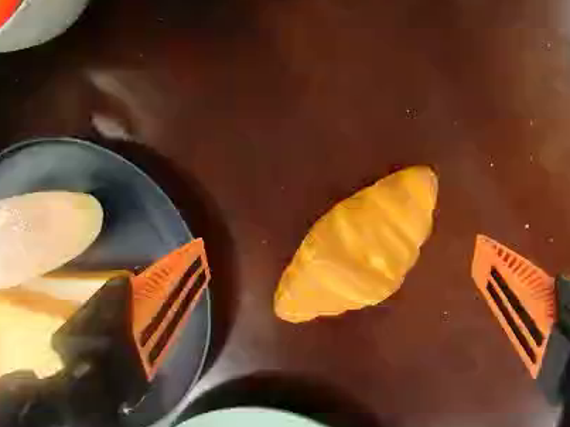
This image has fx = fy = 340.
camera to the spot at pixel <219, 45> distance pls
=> 9.6 in
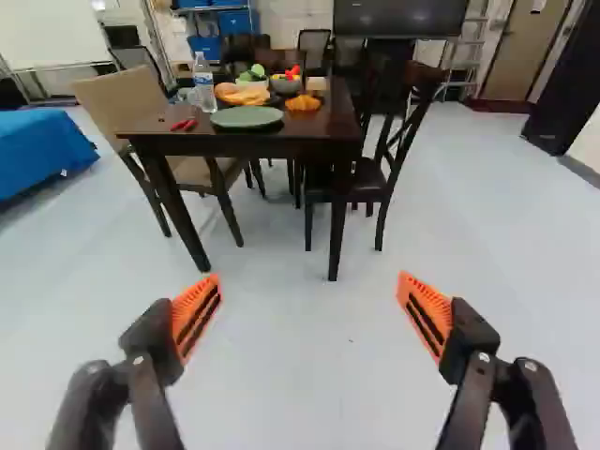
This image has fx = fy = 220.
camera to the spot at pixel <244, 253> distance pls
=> 48.4 in
